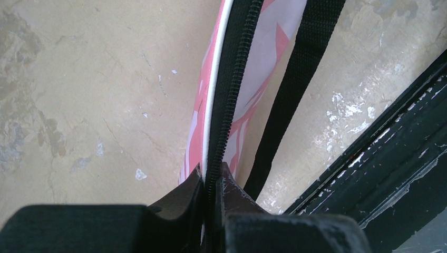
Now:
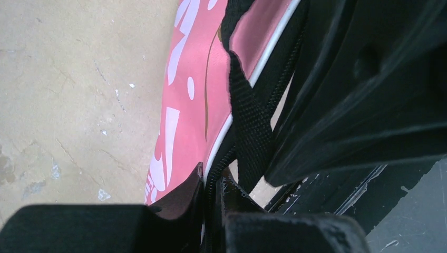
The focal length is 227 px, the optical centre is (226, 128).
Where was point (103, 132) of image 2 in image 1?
[144, 115]
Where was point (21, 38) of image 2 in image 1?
[81, 26]
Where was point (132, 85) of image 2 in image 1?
[174, 71]
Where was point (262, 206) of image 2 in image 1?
[293, 199]
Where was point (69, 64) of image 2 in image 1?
[119, 49]
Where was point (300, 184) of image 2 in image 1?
[335, 179]
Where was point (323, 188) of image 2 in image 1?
[359, 186]
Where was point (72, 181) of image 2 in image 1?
[113, 159]
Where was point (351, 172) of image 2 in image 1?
[392, 170]
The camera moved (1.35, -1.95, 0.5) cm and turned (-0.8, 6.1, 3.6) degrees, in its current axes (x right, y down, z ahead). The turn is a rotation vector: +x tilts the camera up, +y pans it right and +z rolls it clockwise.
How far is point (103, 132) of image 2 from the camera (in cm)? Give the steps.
Same point in image 1: (144, 115)
Lens distortion: small
Without the rotation = (144, 115) rotated by (0.8, -6.1, -3.6) degrees = (115, 117)
Disparity in y = 117 - 132 = -15 px
Pixels from centre = 117 - 128 = -11 px
Depth = (focal length × move down - pixels from centre × move ahead) / disparity = (227 × (-1.95) - (-11) × 0.5) / (-15) = (-442.65 - (-5.5)) / (-15) = -437.15 / (-15) = 29.1 cm
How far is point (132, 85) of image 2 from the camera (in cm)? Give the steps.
Same point in image 1: (174, 71)
Lens distortion: small
Without the rotation = (174, 71) rotated by (0.8, -6.1, -3.6) degrees = (144, 70)
Disparity in y = 70 - 85 = -15 px
Pixels from centre = 70 - 128 = -58 px
Depth = (focal length × move down - pixels from centre × move ahead) / disparity = (227 × (-1.95) - (-58) × 0.5) / (-15) = (-442.65 - (-29)) / (-15) = -413.65 / (-15) = 27.6 cm
